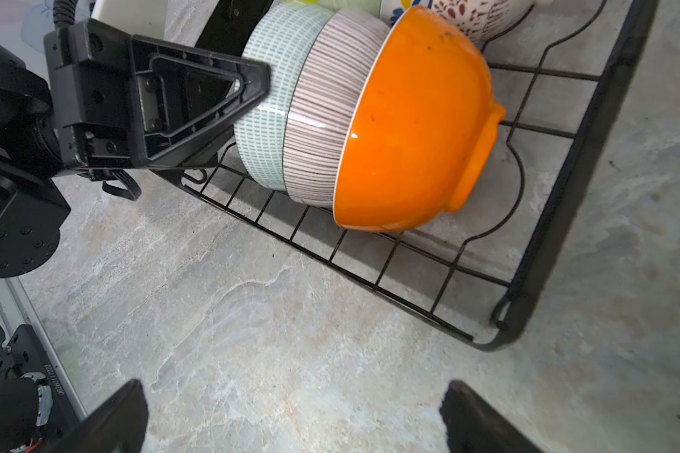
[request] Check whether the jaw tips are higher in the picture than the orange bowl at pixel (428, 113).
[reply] no
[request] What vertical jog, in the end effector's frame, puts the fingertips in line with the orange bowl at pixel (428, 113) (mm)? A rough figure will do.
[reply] 64 millimeters up
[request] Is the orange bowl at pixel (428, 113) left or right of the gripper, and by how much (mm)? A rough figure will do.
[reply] 59 millimeters to the right
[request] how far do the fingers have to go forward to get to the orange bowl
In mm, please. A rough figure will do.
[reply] 88 millimeters
